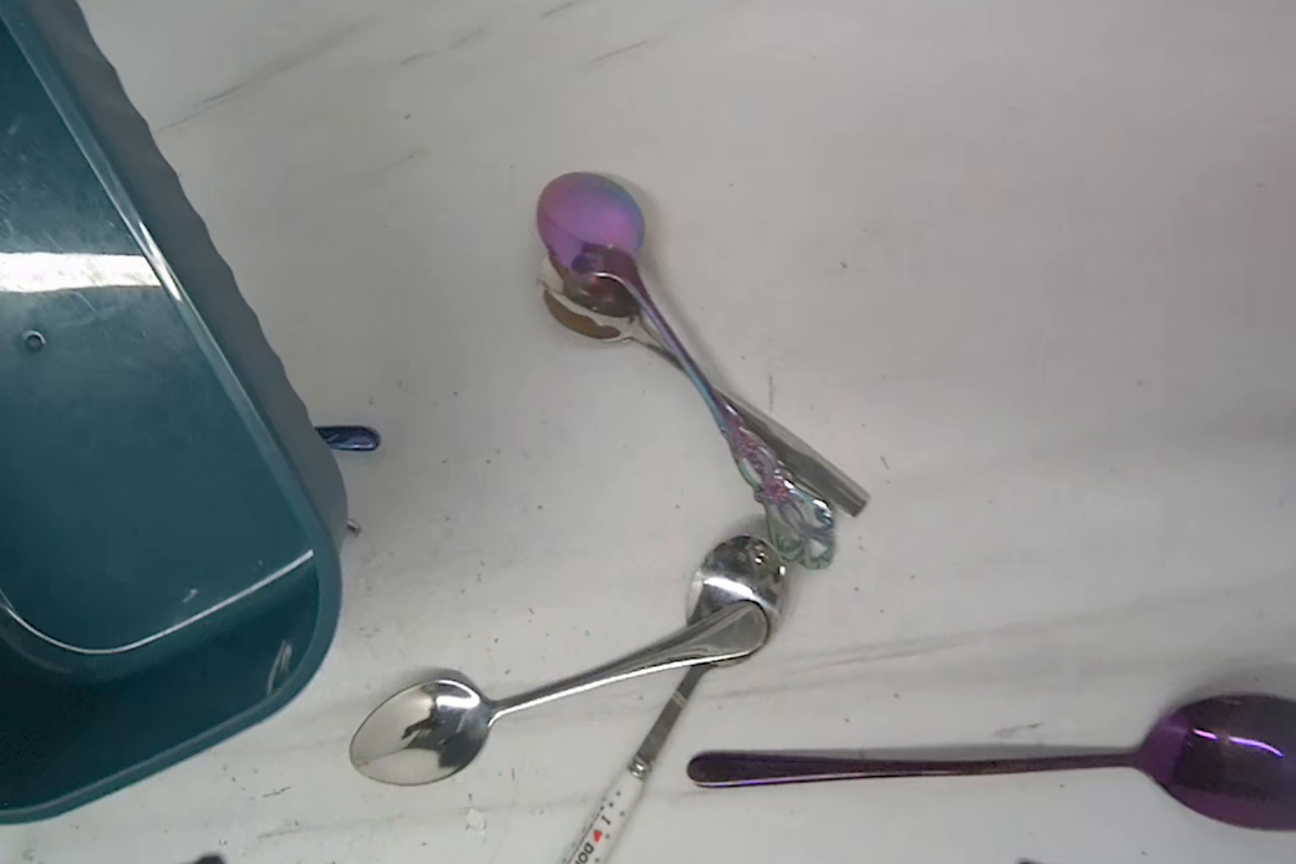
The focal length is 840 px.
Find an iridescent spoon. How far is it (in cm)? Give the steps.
Position in the image: (593, 223)
Edges: (555, 180), (835, 539)
Size in pixels = √((835 − 555)² + (539 − 180)²) = 455 px
True size ≈ 19.3 cm
Depth = focal length × true size / size in pixels = 840 × 19.3 / 455 = 35.6 cm
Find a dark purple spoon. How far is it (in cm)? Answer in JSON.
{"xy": [1258, 762], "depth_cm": 25.9}
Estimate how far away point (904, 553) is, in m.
0.318
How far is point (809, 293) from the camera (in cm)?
35.0
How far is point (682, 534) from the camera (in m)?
0.339
